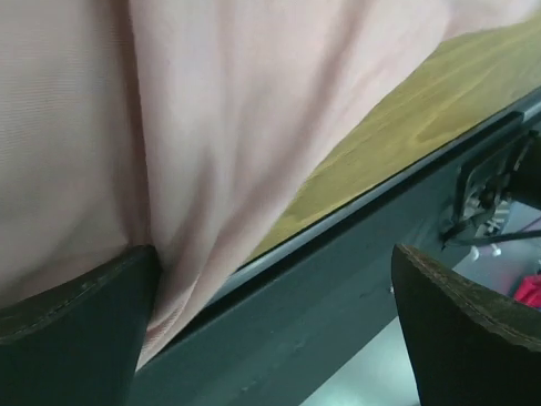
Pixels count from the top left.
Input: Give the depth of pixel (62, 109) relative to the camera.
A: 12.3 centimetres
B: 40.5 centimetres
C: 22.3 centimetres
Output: A
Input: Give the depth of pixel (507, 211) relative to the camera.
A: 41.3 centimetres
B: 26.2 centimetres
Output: A
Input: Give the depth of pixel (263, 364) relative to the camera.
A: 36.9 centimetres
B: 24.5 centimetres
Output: B
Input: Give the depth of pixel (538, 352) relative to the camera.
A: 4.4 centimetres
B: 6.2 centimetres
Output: B
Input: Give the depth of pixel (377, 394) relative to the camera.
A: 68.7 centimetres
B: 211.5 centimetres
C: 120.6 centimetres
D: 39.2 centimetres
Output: D
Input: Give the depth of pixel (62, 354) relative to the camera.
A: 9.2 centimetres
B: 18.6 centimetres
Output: A
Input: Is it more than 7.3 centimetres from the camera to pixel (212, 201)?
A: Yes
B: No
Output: A
